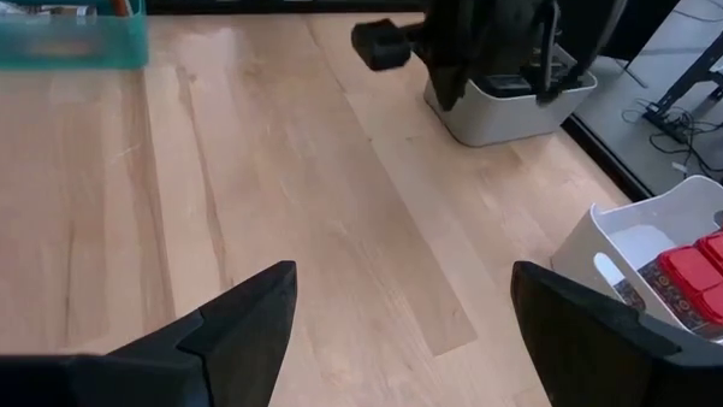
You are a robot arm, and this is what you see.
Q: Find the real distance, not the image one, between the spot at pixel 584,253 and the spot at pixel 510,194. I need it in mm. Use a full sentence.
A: A string stretched from the spot at pixel 584,253 to the spot at pixel 510,194 would measure 120 mm.
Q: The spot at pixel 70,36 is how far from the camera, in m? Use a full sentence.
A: The spot at pixel 70,36 is at a depth of 0.441 m.
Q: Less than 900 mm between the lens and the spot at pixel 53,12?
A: Yep.
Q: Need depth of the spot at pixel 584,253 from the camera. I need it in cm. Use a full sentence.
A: The camera sees the spot at pixel 584,253 at a depth of 36.1 cm.
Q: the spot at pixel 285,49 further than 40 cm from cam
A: Yep.
